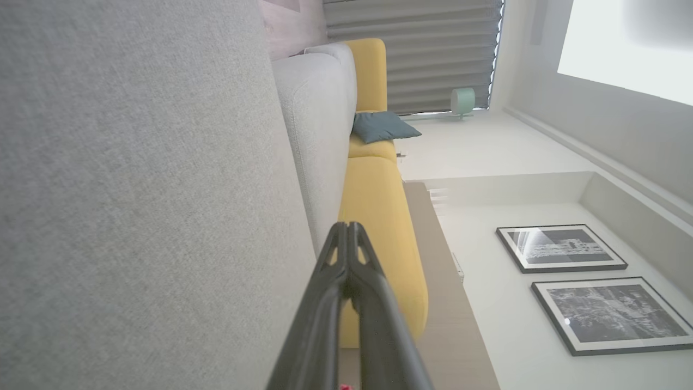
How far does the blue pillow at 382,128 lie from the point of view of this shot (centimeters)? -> Maybe 197 cm.
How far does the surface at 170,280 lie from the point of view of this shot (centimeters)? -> Depth: 16 cm.
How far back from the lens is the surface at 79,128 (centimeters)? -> Around 12 cm.
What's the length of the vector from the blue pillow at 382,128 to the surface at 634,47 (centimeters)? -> It comes to 187 cm.
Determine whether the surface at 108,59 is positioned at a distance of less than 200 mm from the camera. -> yes
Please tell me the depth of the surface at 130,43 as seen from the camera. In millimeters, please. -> Roughly 148 mm from the viewpoint.
